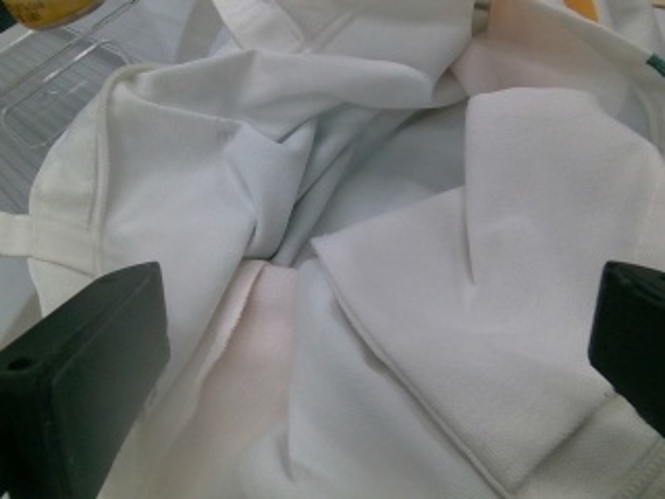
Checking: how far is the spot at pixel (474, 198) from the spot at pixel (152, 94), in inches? 6.2
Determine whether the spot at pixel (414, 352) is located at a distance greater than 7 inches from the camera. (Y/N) N
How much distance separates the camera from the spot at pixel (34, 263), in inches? 6.9
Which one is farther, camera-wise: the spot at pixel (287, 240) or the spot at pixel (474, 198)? spot at pixel (287, 240)
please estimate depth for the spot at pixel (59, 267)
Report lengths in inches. 7.2
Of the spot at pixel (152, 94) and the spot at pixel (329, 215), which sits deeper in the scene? spot at pixel (329, 215)
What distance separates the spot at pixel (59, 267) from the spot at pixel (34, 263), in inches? 0.4
